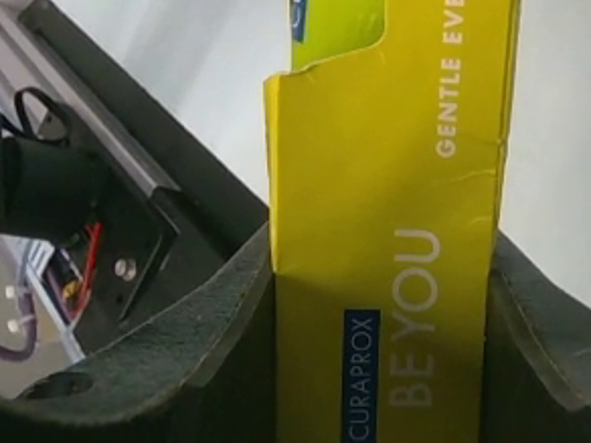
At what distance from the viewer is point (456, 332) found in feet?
0.366

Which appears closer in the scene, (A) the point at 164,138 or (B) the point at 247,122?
(B) the point at 247,122

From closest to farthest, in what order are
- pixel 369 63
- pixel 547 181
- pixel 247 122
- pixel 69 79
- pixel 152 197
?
pixel 369 63, pixel 547 181, pixel 247 122, pixel 152 197, pixel 69 79

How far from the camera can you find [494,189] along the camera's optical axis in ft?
0.345

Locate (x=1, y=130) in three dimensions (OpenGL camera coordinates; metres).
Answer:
(-0.181, 0.058, -0.509)

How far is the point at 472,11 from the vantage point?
0.319ft

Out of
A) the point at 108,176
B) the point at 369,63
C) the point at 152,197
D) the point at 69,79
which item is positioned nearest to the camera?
the point at 369,63

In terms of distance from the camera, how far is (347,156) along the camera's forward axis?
0.106m

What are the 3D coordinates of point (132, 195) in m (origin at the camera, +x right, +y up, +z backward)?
(-0.102, 0.018, -0.517)

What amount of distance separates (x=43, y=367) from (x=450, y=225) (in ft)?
1.705

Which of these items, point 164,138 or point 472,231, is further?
point 164,138

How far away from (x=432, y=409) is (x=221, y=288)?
0.035 m

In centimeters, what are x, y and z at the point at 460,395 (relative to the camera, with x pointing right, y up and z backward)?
(2.4, -2.5, -11.4)

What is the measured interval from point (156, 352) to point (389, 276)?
1.42 inches

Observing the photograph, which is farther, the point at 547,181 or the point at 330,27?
the point at 547,181

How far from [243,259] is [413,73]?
0.038m

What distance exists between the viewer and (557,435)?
6.7 cm

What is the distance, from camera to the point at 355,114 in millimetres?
103

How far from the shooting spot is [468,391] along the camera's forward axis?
11.4 centimetres

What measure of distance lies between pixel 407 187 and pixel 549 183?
0.225 meters

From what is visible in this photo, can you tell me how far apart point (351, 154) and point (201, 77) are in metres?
0.417

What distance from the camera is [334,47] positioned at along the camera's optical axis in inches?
4.06

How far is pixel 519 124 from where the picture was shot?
32.8 cm
